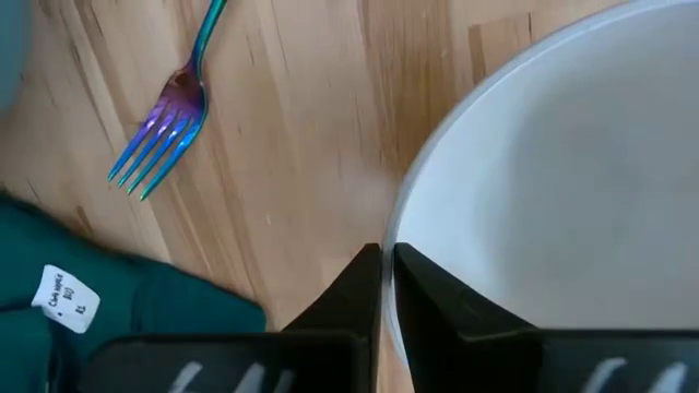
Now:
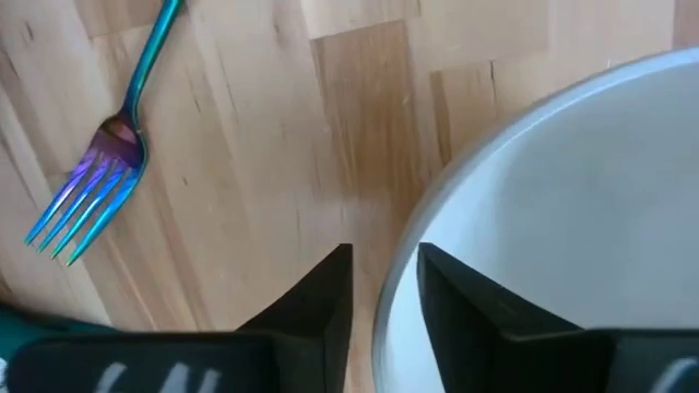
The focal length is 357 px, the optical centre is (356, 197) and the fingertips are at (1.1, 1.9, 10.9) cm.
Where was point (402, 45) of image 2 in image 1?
[443, 0]
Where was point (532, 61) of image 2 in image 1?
[569, 11]
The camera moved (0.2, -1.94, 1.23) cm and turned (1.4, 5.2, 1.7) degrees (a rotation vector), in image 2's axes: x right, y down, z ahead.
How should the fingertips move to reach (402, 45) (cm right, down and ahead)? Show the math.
Same point in image 1: (443, 0)
Lens distortion: small
With the camera's turn undone = (443, 0) rotated by (-1.4, -5.2, -1.7) degrees = (403, 12)
Shift in y = 12 − 45 = -33 px
Pixels from centre = 12 − 197 = -185 px
Depth = (focal length × move down − pixels from centre × move ahead) ÷ shift = (357 × (-1.94) − (-185) × 1.23) ÷ (-33) = (-692.58 − (-227.55)) ÷ (-33) = -465.03 ÷ (-33) = 14.1 cm
Right of the camera = (x − centre x) × depth ÷ focal length = (402 − 356) × 14.1 ÷ 357 = 1.8 cm
Down from the camera = (y − centre y) × depth ÷ focal length = (45 − 197) × 14.1 ÷ 357 = -6.0 cm
Offset = (right, down, depth) − fingertips = (1.8, -6.0, 14.1) − (1.1, 1.9, 10.9) = (0.7, -7.9, 3.2) cm
Would the fingertips close on that exact spot? no
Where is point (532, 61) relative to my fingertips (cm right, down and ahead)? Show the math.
Same point in image 1: (569, 11)
Lens distortion: small
With the camera's turn undone = (569, 11) rotated by (-1.4, -5.2, -1.7) degrees = (520, 25)
Shift in y = 25 − 61 = -36 px
Pixels from centre = 25 − 197 = -172 px
Depth = (focal length × move down − pixels from centre × move ahead) ÷ shift = (357 × (-1.94) − (-172) × 1.23) ÷ (-36) = (-692.58 − (-211.56)) ÷ (-36) = -481.02 ÷ (-36) = 13.4 cm
Right of the camera = (x − centre x) × depth ÷ focal length = (532 − 356) × 13.4 ÷ 357 = 6.6 cm
Down from the camera = (y − centre y) × depth ÷ focal length = (61 − 197) × 13.4 ÷ 357 = -5.1 cm
Offset = (right, down, depth) − fingertips = (6.6, -5.1, 13.4) − (1.1, 1.9, 10.9) = (5.5, -7.0, 2.5) cm
Would the fingertips close on that exact spot? no
